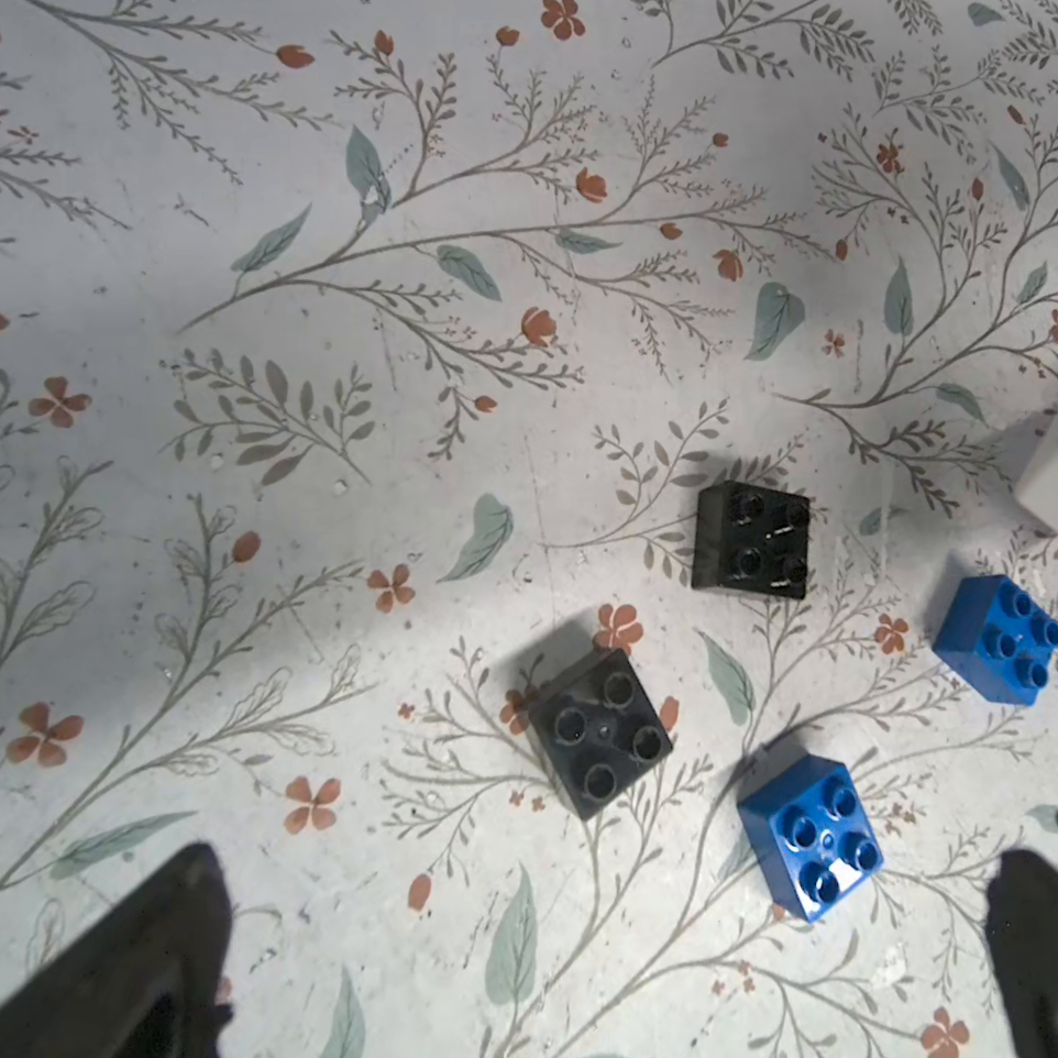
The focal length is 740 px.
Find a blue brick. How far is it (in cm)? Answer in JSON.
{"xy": [808, 828], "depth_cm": 21.7}
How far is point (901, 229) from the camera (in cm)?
30.4
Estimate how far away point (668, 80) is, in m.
0.274
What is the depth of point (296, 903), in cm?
18.5
